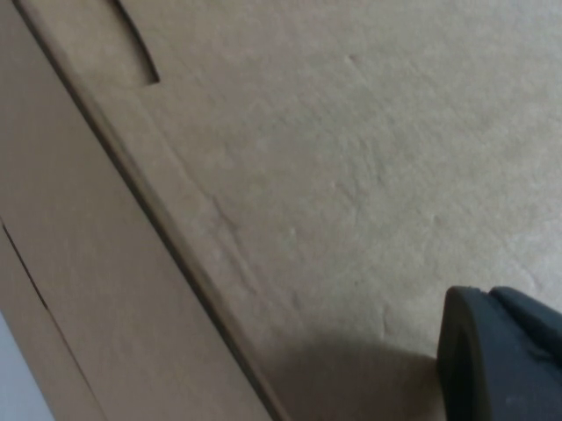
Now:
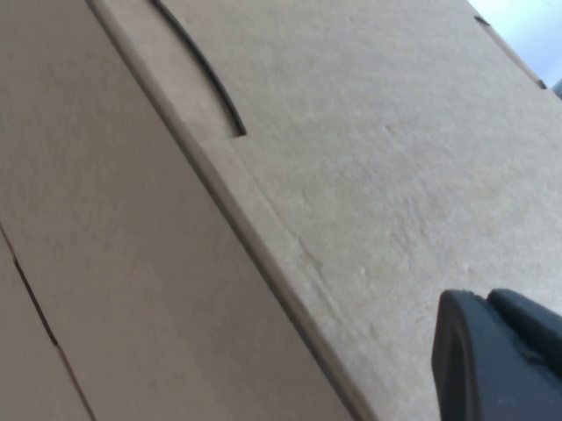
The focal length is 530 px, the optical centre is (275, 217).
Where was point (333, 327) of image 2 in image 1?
[243, 300]
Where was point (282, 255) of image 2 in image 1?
[187, 221]
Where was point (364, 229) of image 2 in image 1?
[302, 181]
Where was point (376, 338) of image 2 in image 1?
[297, 308]
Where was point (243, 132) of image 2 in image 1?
[157, 80]
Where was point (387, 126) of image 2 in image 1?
[352, 56]
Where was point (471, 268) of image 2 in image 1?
[438, 217]
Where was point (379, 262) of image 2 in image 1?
[316, 219]
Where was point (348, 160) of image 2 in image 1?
[292, 101]
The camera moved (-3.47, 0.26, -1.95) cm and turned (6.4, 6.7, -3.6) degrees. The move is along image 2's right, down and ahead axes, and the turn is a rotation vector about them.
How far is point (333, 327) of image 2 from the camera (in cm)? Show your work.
Same point in image 1: (243, 300)
Lens distortion: small
With the camera's turn undone = (243, 300) rotated by (-6.4, -6.7, 3.6) degrees = (171, 359)
Disparity in x = 171 - 333 = -162 px
Pixels from centre = 171 - 275 = -104 px
Depth = (focal length · move right - pixels from centre · move ahead) / disparity = (530 · (-3.47) - (-104) · (-1.95)) / (-162) = (-1839.1 - 202.8) / (-162) = -2041.9 / (-162) = 12.6 cm
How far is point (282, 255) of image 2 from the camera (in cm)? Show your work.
Same point in image 1: (187, 221)
Lens distortion: small
With the camera's turn undone = (187, 221) rotated by (-6.4, -6.7, 3.6) degrees = (119, 274)
Disparity in x = 119 - 282 = -163 px
Pixels from centre = 119 - 275 = -156 px
Depth = (focal length · move right - pixels from centre · move ahead) / disparity = (530 · (-3.47) - (-156) · (-1.95)) / (-163) = (-1839.1 - 304.2) / (-163) = -2143.3 / (-163) = 13.1 cm
